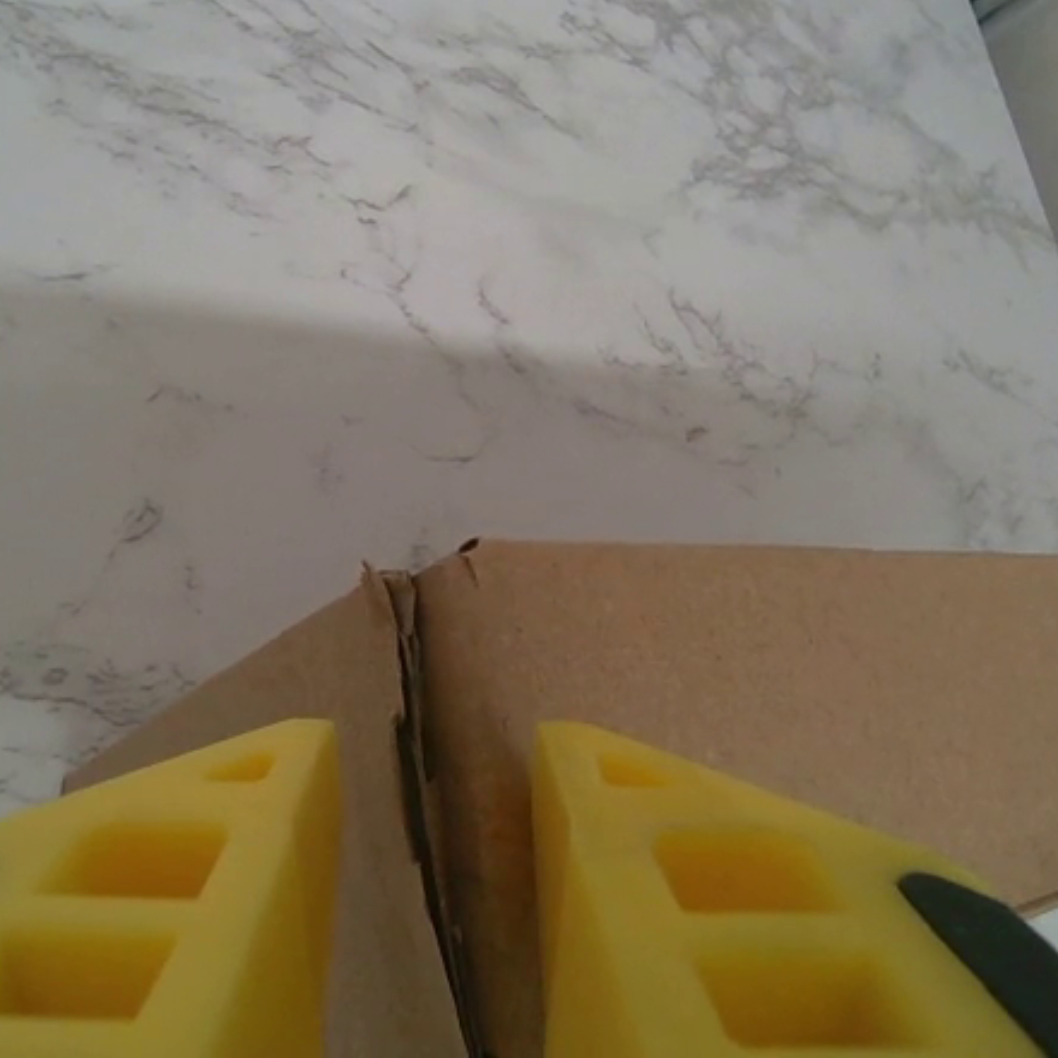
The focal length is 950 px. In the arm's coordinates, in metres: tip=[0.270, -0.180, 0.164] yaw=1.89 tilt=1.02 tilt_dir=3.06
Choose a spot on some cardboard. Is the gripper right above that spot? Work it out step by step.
Cardboard: pixel (785, 650)
Spot straight below the gripper: (370, 778)
Offset right in the picture ~ 0.064 m
Offset up in the picture ~ 0.021 m
Picture right, in the arm's axes = (cos(yaw), sin(yaw)) = (cos(1.89), sin(1.89)) = (-0.314, 0.949)
Picture up, in the arm's axes = (-sin(yaw), cos(yaw)) = (-0.949, -0.314)
Move = offset right * picture right + offset up * picture up = 0.064 * (-0.314, 0.949) + 0.021 * (-0.949, -0.314) = (-0.040, 0.054) m
New position = tip + move = (0.270, -0.180) + (-0.040, 0.054) = (0.230, -0.126) m
Length of the move = sqrt((-0.040)**2 + 0.054**2) = 0.067 m
Lined up (within 0.02 m)? 0.067 >= 0.02, so no
